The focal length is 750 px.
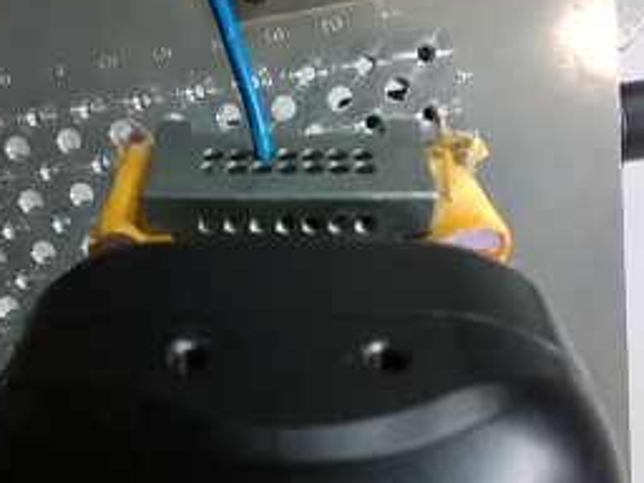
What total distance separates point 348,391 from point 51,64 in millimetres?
231

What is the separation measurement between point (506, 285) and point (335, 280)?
0.020 m

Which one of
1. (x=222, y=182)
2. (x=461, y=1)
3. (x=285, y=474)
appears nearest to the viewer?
(x=285, y=474)

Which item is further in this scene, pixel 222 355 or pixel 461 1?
pixel 461 1

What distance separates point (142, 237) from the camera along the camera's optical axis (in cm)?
12.0

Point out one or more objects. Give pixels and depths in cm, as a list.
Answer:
- grey connector (283, 205): 12.0 cm

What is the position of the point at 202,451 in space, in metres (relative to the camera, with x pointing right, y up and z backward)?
(-0.011, -0.019, -0.069)

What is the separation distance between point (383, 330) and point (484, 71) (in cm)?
20.3

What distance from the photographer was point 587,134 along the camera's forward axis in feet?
0.887

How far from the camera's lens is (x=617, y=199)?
0.276m

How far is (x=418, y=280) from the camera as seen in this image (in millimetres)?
88

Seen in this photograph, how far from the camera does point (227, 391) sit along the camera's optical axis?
0.239 ft

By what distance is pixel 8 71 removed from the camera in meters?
0.267

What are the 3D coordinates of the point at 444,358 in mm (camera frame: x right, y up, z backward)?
(12, -12, -78)

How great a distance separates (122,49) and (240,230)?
0.167 meters

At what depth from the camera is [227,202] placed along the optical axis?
0.390 ft

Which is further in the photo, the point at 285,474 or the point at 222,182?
the point at 222,182

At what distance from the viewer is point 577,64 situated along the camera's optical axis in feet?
0.868
